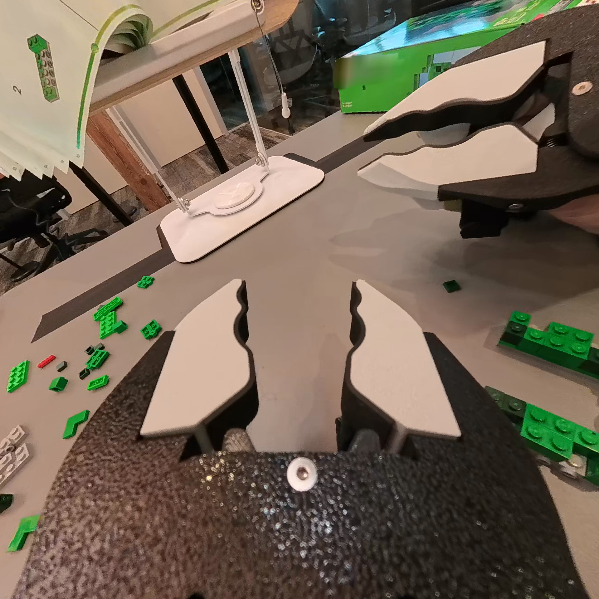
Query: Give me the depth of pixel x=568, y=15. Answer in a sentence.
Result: Looking through the camera, pixel x=568, y=15 is about 4.8in away.
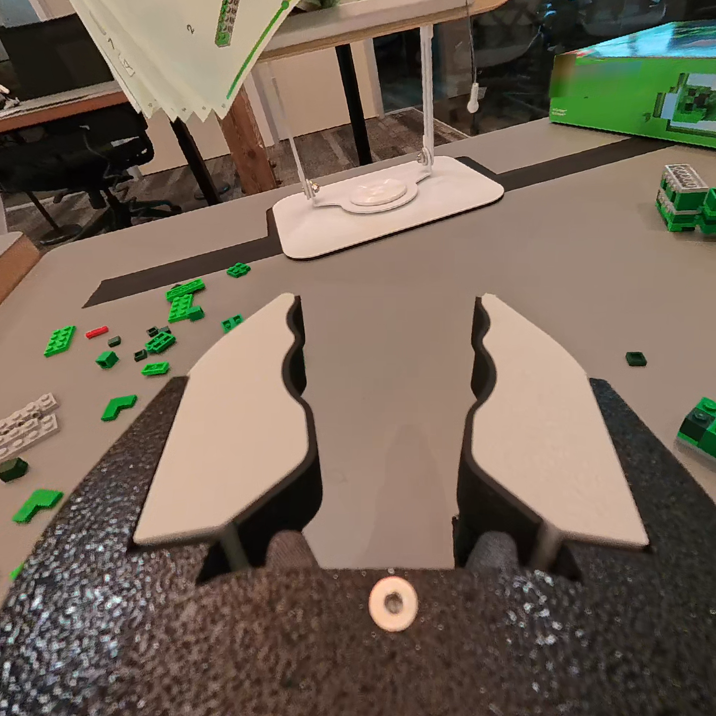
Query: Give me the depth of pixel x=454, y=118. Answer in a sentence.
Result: Looking through the camera, pixel x=454, y=118 is about 113.6in away.
